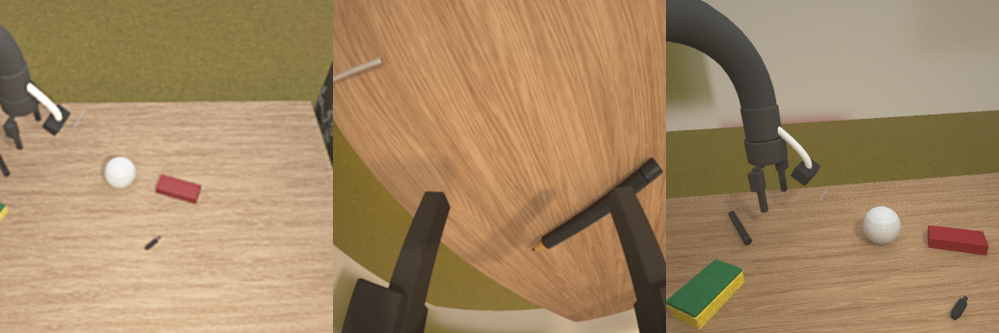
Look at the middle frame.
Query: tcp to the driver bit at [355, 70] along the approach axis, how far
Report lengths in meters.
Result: approximately 0.041m
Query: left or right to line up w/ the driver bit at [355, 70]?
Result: left
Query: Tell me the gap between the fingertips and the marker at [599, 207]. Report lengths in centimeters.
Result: approximately 8.0cm
